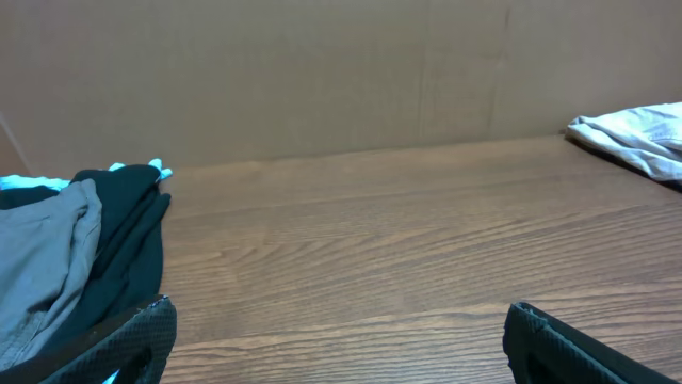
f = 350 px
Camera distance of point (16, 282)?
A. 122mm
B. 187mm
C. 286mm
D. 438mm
C
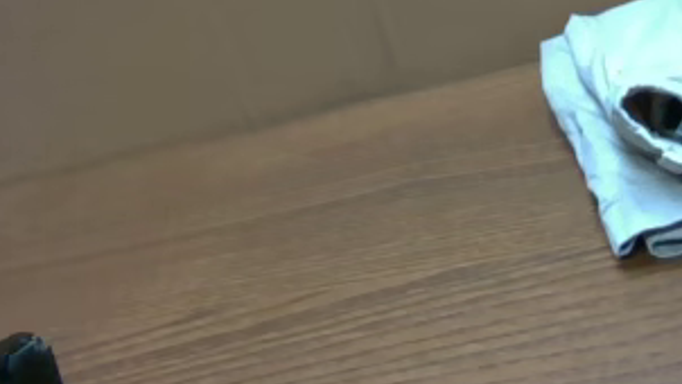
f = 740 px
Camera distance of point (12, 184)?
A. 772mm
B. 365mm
A
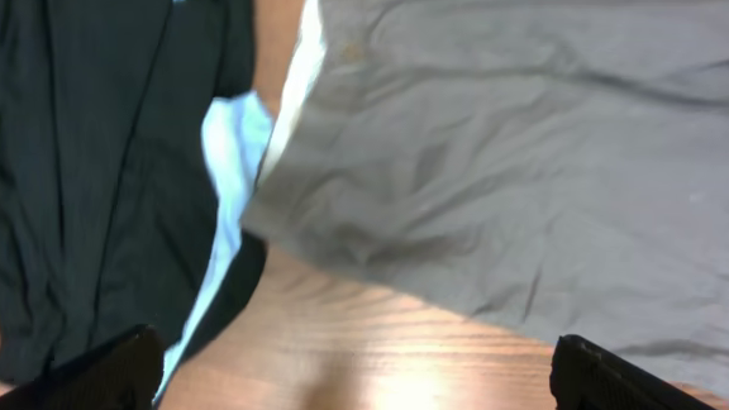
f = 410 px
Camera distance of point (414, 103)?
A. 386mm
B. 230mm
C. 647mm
A
